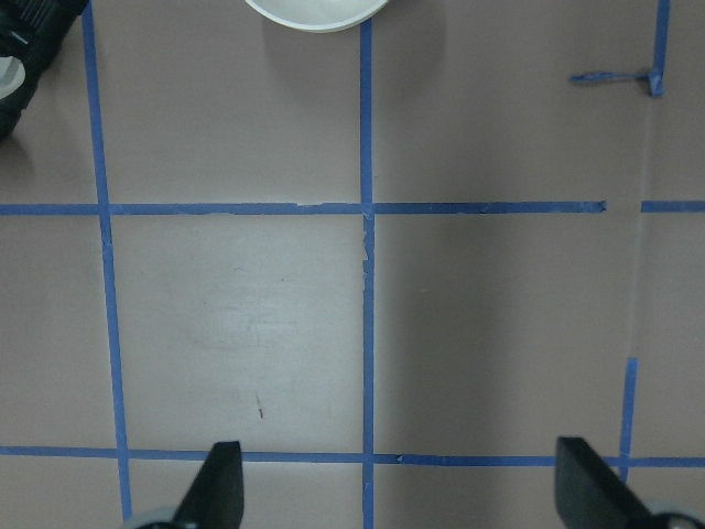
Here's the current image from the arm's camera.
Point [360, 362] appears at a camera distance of 48 centimeters.
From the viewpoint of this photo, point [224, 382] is 49 centimeters away.
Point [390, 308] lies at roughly 47 centimeters from the camera.
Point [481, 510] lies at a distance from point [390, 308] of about 22 centimeters.
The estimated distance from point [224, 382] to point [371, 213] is 21 centimeters.
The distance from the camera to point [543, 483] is 49 centimeters.
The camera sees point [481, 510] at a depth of 49 centimeters.
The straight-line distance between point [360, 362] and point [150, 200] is 24 centimeters.
